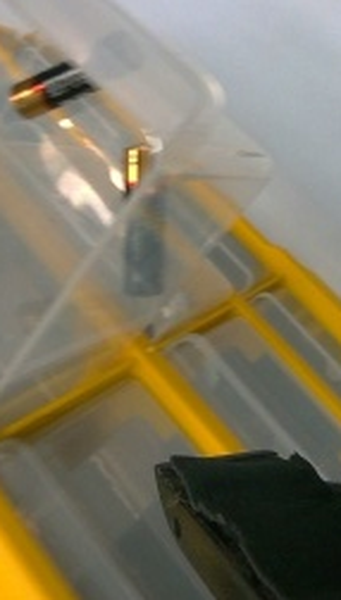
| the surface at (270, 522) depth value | 0.075 m |
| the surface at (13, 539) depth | 0.116 m |
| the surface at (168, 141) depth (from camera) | 0.092 m |
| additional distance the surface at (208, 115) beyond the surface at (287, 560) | 0.027 m |
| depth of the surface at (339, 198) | 0.355 m |
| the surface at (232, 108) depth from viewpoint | 0.376 m |
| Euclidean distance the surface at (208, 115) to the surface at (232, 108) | 0.305 m |
